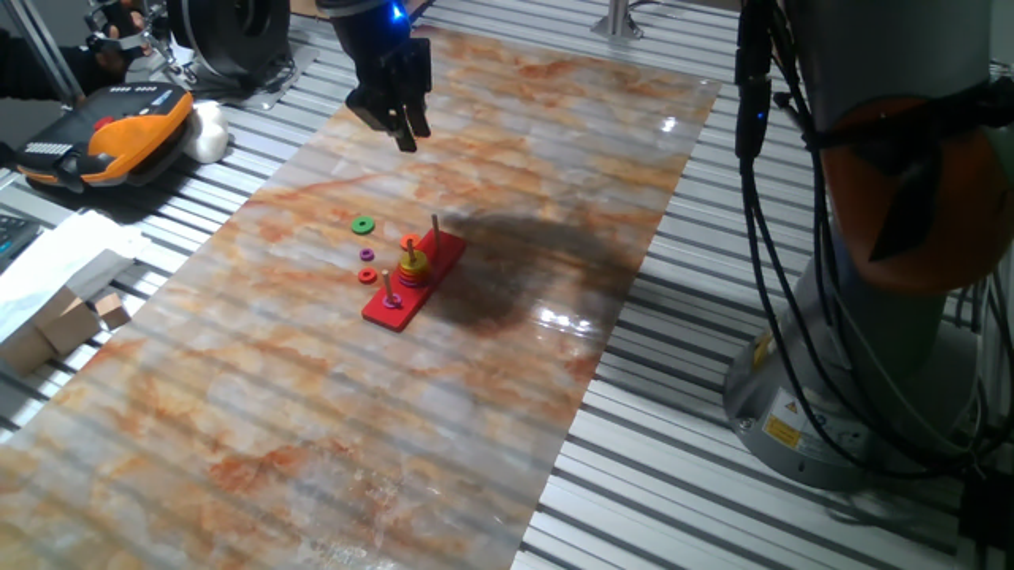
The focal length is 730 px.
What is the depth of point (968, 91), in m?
0.441
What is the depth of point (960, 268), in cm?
47.3
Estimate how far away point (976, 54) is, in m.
0.437
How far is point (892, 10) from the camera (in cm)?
43.8
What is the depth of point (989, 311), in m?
0.492
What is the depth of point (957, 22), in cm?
43.2
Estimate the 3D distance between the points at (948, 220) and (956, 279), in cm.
4.2
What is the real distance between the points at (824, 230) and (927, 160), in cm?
9.5
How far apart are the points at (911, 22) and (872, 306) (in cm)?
19.7
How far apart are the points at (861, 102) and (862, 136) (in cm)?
2.2
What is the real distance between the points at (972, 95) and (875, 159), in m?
0.063
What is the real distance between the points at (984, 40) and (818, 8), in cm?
9.7
